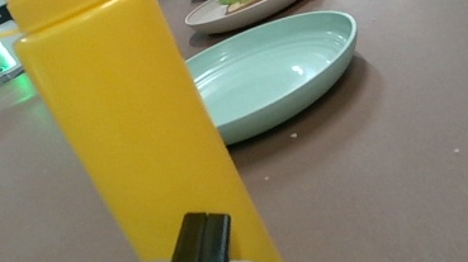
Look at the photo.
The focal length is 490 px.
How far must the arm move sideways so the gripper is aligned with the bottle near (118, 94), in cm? 2.0 cm left
